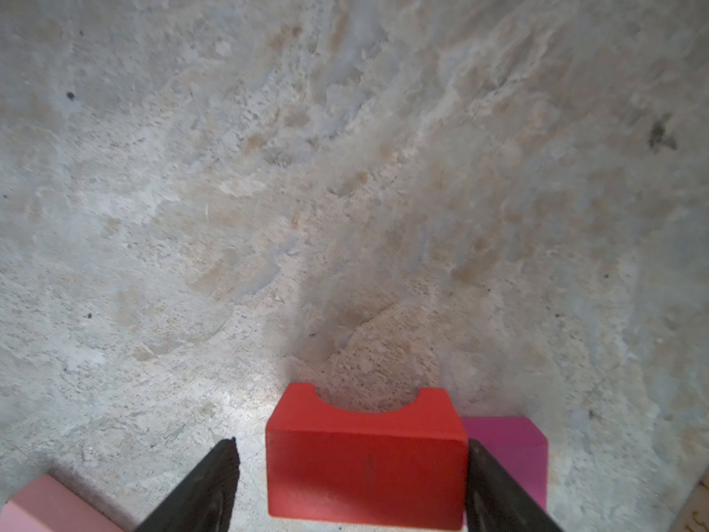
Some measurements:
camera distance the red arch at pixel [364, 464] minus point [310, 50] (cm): -2
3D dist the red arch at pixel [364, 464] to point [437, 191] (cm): 9
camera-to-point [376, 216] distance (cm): 11
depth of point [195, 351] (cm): 12
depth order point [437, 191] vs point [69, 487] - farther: point [69, 487]
